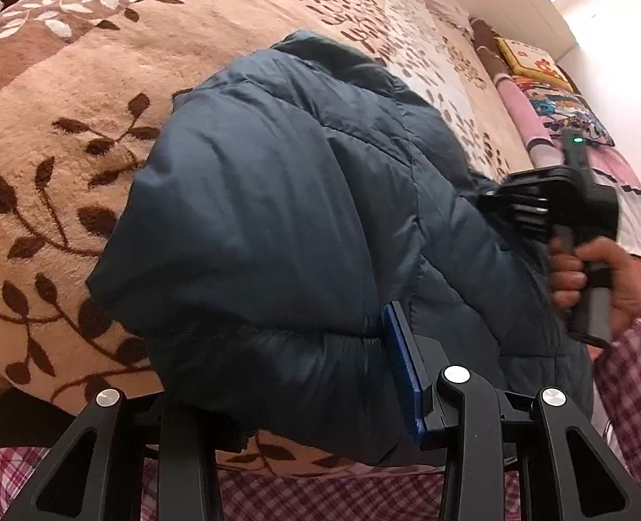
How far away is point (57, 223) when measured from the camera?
0.449ft

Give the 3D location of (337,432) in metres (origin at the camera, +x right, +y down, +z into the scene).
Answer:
(0.005, 0.058, 0.101)

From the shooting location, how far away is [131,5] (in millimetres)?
222

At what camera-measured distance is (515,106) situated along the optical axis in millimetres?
912

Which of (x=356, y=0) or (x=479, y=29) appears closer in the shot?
(x=356, y=0)

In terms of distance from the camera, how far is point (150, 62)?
21.2cm

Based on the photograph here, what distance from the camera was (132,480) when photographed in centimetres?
5.6

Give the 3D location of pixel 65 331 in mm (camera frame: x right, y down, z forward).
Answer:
(-129, 39, 129)

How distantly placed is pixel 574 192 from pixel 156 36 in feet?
1.300

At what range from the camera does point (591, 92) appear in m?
1.241

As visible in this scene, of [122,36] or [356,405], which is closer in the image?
[356,405]

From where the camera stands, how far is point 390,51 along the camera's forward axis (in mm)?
500

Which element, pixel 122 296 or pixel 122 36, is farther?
pixel 122 36

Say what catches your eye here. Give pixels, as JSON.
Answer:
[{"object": "dark blue puffer jacket", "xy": [280, 189]}]

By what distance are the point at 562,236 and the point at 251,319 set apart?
11.27 inches

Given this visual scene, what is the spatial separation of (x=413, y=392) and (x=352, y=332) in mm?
38

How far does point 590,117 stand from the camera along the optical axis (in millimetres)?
881

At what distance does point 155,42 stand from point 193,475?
1.030 feet
